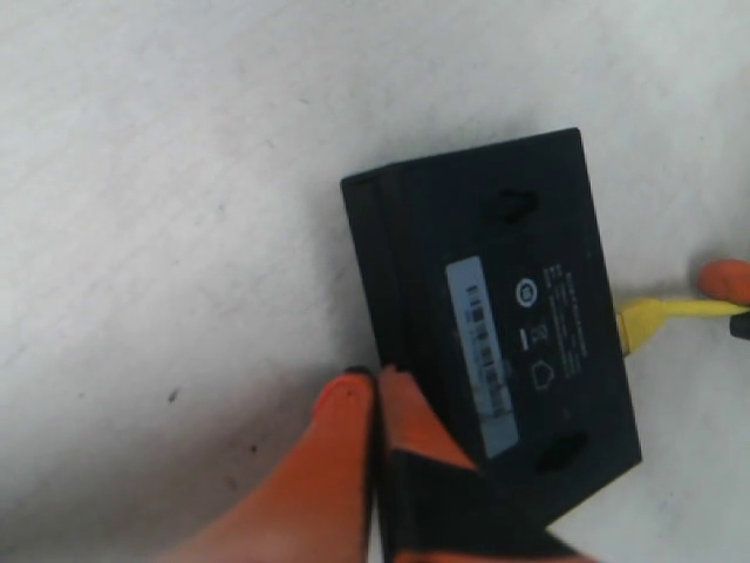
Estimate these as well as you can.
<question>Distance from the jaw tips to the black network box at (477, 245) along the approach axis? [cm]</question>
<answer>The black network box at (477, 245) is 1 cm ahead.</answer>
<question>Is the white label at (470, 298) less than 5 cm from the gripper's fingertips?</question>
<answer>Yes.</answer>
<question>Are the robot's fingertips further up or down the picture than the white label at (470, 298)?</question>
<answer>In the picture, the robot's fingertips appear further down.</answer>
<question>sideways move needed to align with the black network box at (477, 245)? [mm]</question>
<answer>20 mm right.</answer>
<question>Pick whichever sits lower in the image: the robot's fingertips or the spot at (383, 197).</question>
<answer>The robot's fingertips are lower in the image.</answer>
